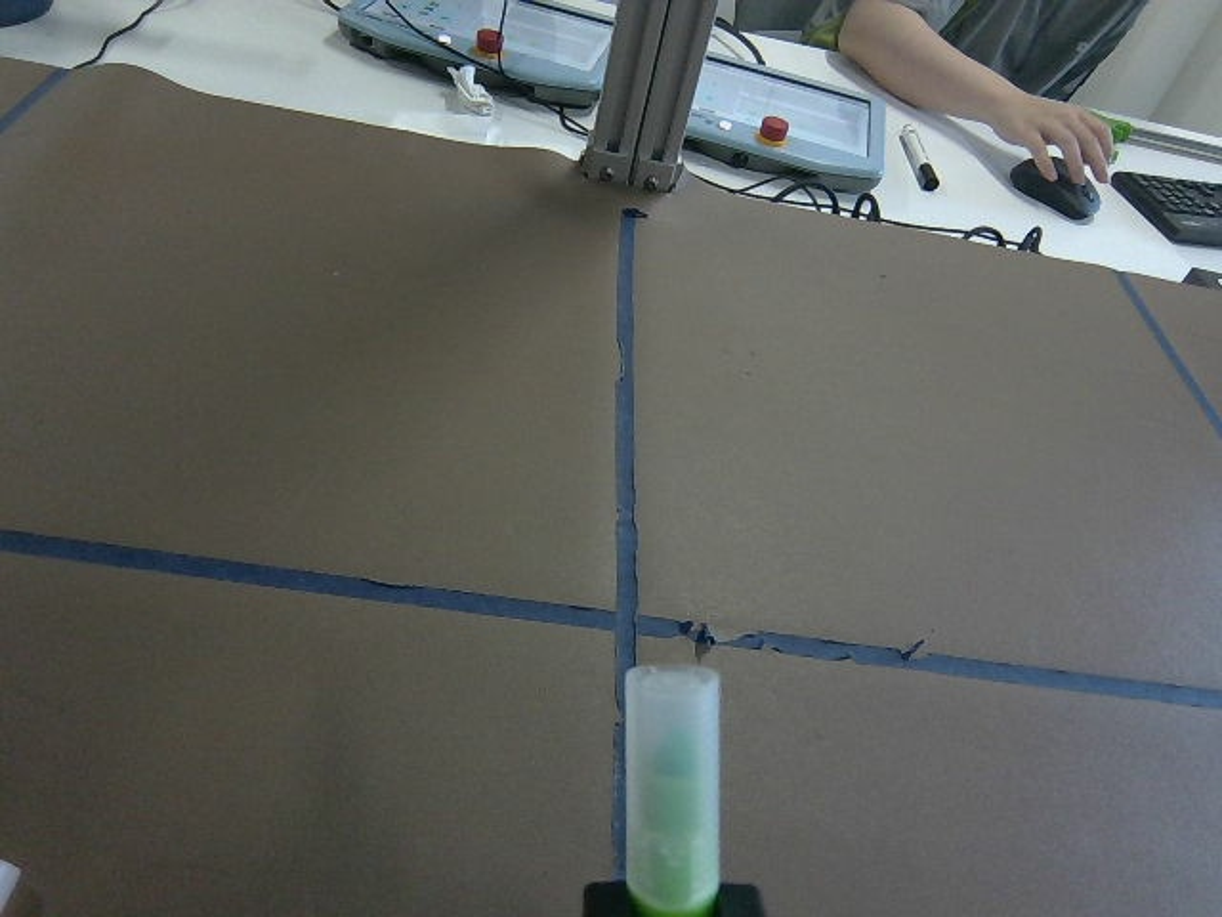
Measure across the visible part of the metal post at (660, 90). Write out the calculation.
Actual size ~ 6.1 cm
Opposite edges: (604, 79), (694, 98)
Size in the image = sqrt((694 - 604)**2 + (98 - 79)**2) = 92 px
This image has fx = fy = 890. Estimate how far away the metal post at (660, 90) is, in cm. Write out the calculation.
Depth = focal length * actual size / size in the image = 890 * 6.1 / 92 = 59.0 cm
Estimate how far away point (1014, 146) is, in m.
1.151
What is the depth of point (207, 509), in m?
0.380
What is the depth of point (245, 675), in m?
0.331
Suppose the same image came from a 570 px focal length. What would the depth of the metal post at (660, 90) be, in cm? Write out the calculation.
Depth = focal length * actual size / size in the image = 570 * 6.1 / 92 = 37.8 cm
